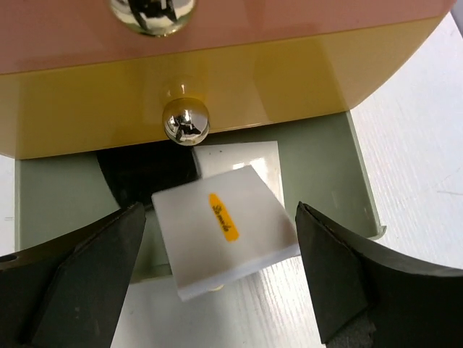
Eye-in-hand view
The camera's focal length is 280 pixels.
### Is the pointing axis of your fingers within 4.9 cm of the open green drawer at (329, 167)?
no

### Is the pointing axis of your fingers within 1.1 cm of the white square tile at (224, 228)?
no

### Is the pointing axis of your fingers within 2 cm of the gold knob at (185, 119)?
no

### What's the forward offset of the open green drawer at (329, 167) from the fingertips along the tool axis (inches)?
1.8 in

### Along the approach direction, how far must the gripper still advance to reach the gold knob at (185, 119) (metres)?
0.020 m

